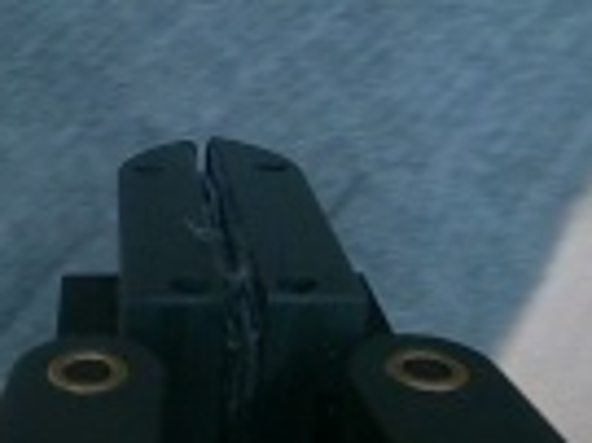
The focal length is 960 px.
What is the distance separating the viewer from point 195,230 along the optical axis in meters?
0.10

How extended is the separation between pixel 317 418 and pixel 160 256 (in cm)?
2.1

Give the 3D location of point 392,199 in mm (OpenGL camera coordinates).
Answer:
(13, 3, -141)

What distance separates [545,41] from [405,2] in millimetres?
22

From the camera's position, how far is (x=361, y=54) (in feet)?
0.47

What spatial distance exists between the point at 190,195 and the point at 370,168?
0.04 metres

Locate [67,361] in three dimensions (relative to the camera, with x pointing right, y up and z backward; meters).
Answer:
(-0.019, -0.012, -0.077)

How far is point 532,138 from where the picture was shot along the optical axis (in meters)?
0.15

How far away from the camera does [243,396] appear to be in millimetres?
87

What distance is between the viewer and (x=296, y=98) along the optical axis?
0.464 feet

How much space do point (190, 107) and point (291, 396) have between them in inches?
2.50

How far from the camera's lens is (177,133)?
137 mm

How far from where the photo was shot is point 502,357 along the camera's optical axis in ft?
0.46

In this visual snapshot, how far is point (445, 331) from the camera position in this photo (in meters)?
0.14

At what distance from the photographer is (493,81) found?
14.8 cm

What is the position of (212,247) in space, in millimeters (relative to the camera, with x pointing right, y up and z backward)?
(-8, -3, -92)

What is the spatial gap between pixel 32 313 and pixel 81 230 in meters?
0.01

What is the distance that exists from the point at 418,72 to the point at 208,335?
7.5 cm
